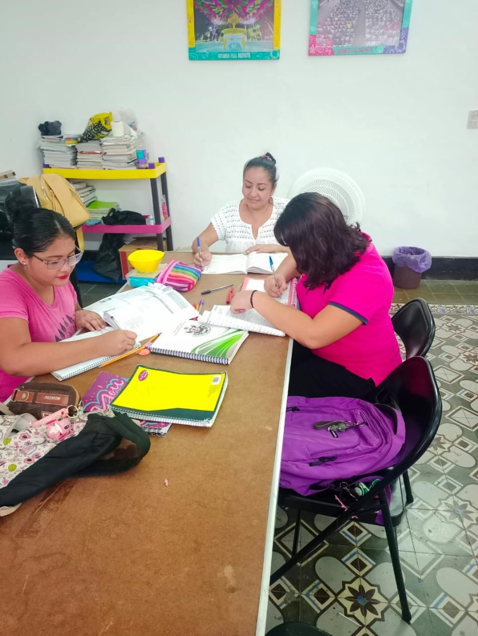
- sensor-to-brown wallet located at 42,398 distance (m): 1.36
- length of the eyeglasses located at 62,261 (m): 0.13
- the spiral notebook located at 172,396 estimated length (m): 0.27
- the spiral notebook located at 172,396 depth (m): 1.44
